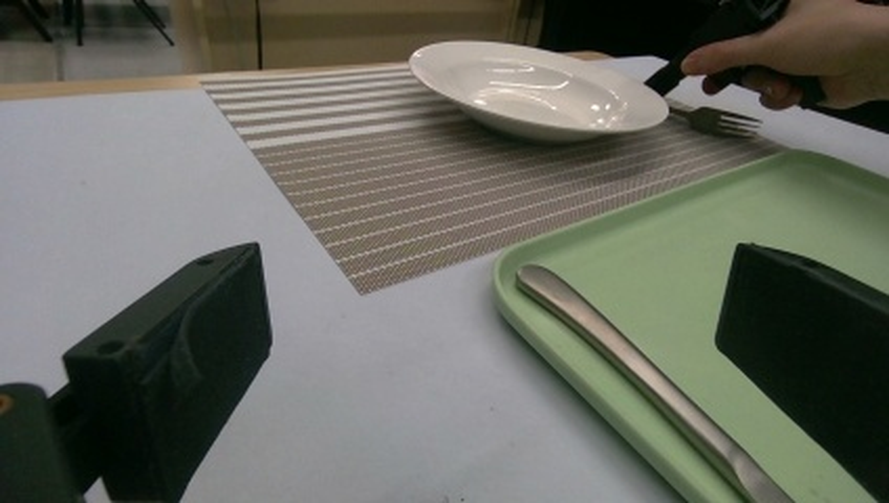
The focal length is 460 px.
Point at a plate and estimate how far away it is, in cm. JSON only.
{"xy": [539, 89], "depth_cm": 43.8}
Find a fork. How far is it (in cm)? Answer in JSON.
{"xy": [724, 120], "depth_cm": 44.4}
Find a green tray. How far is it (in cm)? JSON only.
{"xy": [837, 210], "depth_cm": 32.8}
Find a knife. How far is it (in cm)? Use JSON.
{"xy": [648, 386], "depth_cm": 16.7}
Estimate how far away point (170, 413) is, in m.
0.06
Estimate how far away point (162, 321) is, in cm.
6.1
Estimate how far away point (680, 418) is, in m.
0.16
